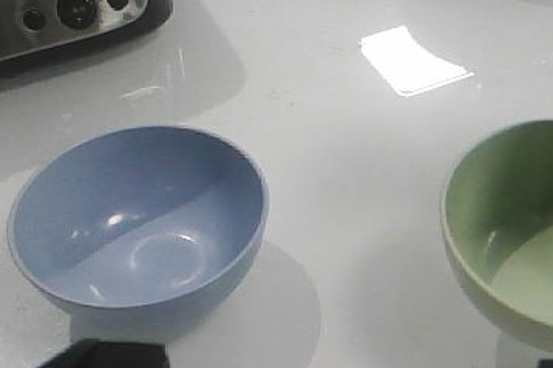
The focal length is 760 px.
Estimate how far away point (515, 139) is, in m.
0.407
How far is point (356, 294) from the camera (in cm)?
42.9
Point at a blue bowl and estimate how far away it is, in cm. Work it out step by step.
Pixel: (139, 221)
Edges: (49, 299), (243, 153)
Size in the image = sqrt((243 - 49)**2 + (299 - 153)**2) = 243 px
Actual size ~ 13.1 cm
Depth = focal length * actual size / size in the image = 760 * 13.1 / 243 = 41.0 cm
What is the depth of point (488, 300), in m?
0.349
